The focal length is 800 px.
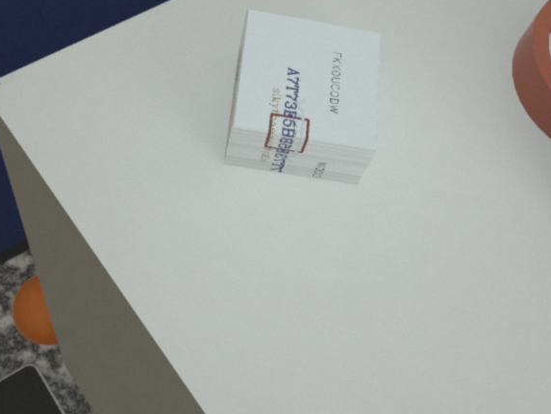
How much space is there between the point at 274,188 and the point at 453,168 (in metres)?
0.088

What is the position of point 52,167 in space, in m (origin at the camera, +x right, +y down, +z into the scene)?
(-0.096, -0.017, 0.347)

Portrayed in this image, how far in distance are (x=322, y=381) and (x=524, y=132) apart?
0.166 metres

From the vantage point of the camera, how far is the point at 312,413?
1.051ft

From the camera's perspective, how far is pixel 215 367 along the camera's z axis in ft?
1.055

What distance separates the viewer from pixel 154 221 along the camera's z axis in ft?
1.130

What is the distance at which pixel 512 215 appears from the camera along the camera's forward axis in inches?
14.75

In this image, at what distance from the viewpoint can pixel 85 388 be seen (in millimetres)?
729

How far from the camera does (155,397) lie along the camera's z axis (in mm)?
400

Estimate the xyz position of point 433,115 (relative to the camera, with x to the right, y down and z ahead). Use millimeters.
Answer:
(77, -45, 392)

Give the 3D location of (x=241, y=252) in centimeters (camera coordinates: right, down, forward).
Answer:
(-1.4, 2.0, 34.5)

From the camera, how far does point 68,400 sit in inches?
30.80

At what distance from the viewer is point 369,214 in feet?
1.190

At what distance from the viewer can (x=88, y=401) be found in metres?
0.767
